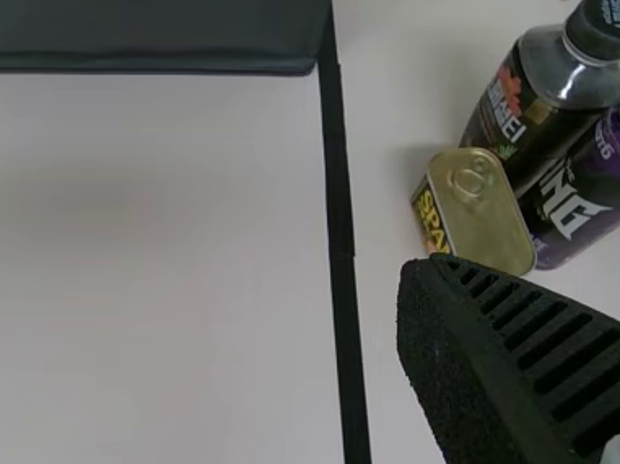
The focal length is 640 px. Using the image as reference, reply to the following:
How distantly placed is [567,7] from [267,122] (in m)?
0.316

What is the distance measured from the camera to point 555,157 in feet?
1.521

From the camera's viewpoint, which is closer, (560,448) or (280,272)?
(560,448)

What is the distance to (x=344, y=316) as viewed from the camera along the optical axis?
45.9 centimetres

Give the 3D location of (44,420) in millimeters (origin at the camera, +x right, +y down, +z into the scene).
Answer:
(-170, 122, 393)

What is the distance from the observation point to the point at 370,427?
429 millimetres

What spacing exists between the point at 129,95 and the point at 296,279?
0.204 m

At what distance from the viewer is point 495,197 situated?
465 millimetres

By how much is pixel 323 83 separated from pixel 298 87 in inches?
0.84

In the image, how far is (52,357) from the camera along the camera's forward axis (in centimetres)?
41.0

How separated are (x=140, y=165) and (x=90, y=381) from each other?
0.168m

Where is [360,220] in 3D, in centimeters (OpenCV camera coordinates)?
(3.7, -0.9, 49.3)

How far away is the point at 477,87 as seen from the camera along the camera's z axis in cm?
56.7

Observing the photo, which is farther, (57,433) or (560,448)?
(57,433)

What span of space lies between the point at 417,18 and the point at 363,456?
381 mm

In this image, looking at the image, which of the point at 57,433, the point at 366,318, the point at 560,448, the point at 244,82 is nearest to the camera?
the point at 560,448

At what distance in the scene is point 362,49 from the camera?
56.4 centimetres

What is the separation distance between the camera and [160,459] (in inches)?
15.59

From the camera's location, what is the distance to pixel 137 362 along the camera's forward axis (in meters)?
0.419

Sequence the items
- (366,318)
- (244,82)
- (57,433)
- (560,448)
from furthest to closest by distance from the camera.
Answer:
(244,82)
(366,318)
(57,433)
(560,448)

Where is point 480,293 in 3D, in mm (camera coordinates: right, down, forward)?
(26, 10, 103)

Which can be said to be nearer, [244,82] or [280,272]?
[280,272]

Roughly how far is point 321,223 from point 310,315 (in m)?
0.073
